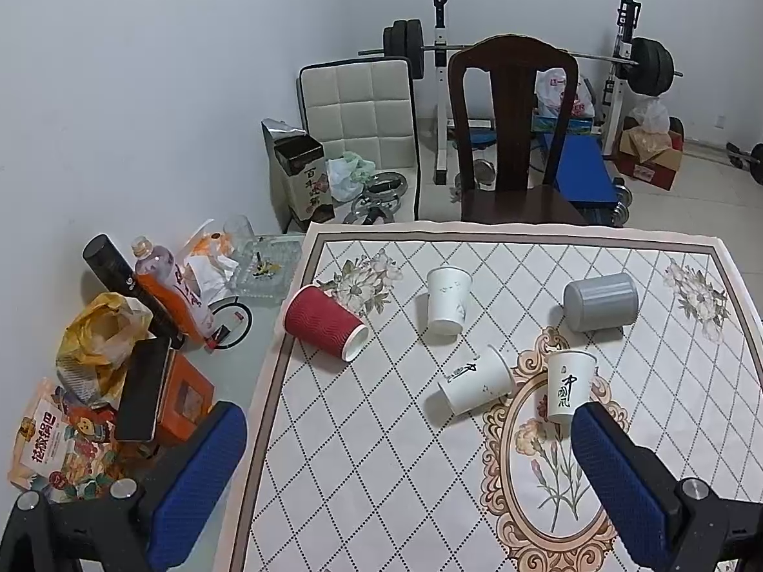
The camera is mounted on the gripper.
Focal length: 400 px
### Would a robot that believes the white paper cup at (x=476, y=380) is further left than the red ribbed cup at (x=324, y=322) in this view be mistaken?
Yes

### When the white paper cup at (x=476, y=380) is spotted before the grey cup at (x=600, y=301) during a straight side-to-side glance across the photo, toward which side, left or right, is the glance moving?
Right

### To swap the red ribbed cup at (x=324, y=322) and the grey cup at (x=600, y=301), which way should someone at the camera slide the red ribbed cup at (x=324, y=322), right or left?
Right

